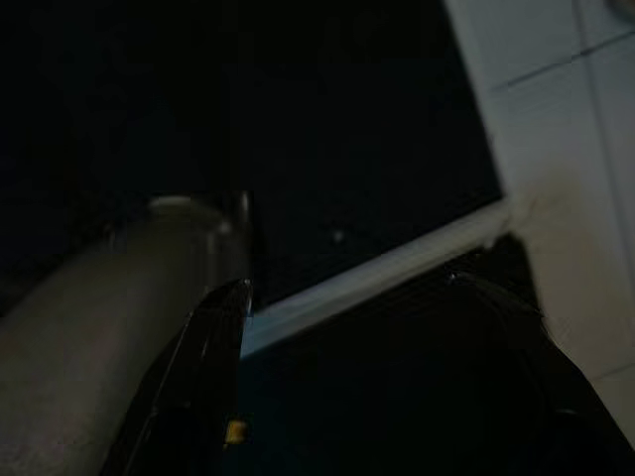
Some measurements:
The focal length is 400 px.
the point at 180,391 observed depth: 7 centimetres.
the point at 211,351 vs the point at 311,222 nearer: The point at 211,351.
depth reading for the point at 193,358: 8 centimetres.
